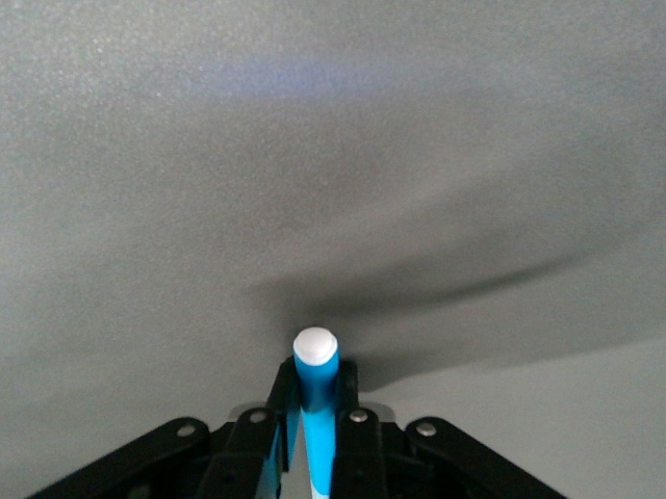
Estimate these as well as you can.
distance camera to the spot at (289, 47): 87 millimeters
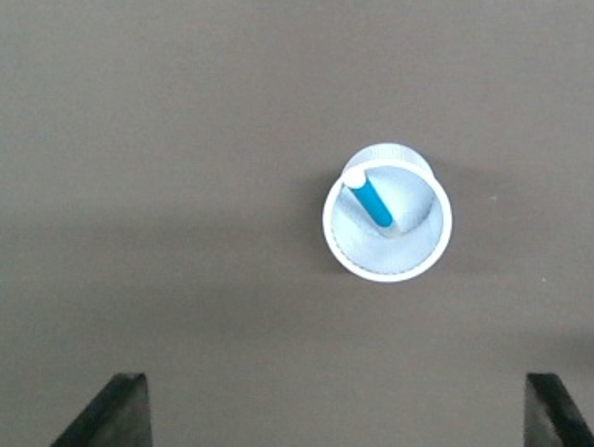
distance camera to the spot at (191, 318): 596 millimeters
